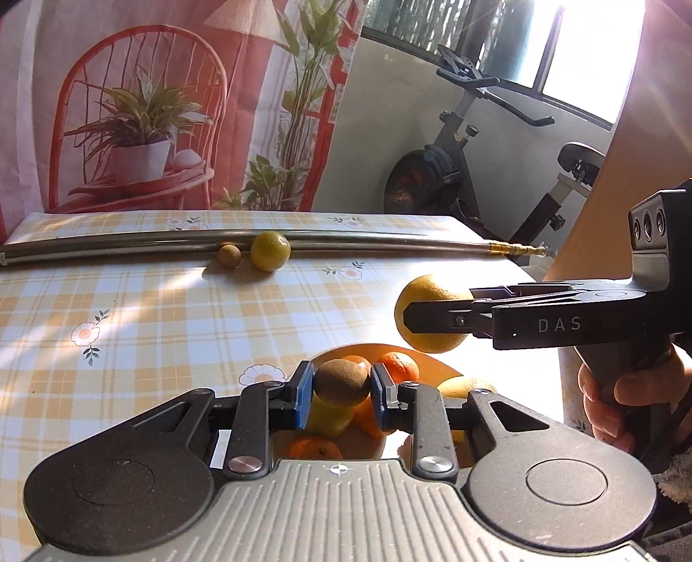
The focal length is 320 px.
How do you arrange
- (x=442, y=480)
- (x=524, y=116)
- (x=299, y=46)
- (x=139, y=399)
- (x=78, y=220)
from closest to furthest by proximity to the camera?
(x=442, y=480) → (x=139, y=399) → (x=78, y=220) → (x=299, y=46) → (x=524, y=116)

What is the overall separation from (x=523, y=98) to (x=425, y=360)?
141.9 cm

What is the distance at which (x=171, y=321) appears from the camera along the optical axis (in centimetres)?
27.6

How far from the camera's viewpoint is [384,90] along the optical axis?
1.339 m

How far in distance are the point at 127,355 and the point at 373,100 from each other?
152.9cm

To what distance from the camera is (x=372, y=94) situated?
4.377ft

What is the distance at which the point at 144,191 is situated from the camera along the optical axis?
57.6cm

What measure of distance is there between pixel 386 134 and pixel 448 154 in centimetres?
41.9

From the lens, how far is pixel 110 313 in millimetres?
257

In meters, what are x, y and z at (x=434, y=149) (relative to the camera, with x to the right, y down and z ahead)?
(0.409, -0.620, 1.267)

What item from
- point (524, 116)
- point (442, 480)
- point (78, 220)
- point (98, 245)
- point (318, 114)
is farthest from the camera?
point (524, 116)

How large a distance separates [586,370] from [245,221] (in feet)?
1.524

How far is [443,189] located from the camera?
1.240 meters

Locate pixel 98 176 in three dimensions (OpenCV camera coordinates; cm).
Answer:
(-46.8, -22.5, 46.8)

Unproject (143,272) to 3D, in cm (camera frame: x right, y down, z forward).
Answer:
(-22.2, -2.2, 31.9)

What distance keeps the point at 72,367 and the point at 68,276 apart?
140 mm

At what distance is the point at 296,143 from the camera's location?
3.062ft

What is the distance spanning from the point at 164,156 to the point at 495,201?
1.287 meters

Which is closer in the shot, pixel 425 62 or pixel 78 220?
pixel 78 220

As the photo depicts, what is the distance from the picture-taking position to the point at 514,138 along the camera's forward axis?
1163mm

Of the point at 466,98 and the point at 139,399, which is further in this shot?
the point at 466,98

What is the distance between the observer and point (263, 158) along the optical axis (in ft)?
2.810
